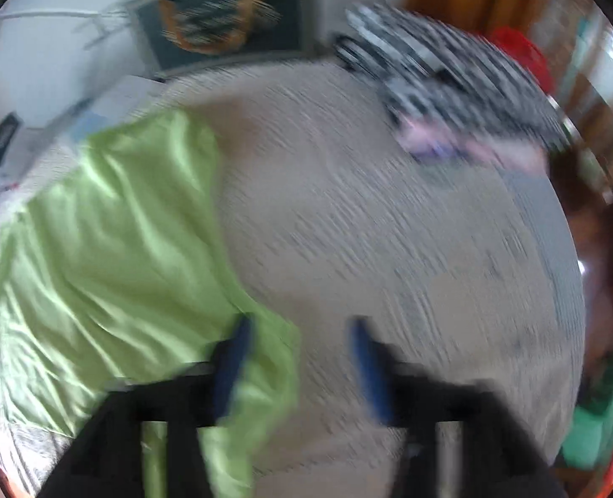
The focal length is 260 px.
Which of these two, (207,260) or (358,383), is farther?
(207,260)

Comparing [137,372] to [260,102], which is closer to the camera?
[137,372]

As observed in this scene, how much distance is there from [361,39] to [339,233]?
20.8cm

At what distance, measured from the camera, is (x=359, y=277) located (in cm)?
20.6

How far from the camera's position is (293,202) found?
230 mm

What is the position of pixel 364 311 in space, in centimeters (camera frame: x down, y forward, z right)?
(4.9, 19.6, 4.5)

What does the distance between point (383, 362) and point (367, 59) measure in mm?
257

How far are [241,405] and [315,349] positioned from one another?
0.075m

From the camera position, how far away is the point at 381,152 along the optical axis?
0.250m

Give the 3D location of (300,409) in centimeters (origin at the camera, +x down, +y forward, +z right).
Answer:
(12.3, 17.0, -0.4)

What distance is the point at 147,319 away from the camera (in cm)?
19.4

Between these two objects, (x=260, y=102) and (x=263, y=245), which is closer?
(x=263, y=245)

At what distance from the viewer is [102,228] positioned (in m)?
0.228

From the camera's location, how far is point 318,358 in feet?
0.606

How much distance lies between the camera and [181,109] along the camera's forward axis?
0.937ft

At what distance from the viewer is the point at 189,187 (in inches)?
9.45

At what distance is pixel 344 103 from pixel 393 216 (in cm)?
16.1

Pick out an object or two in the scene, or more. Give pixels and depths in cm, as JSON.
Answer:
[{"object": "shirt", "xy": [110, 244], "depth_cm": 22.1}]
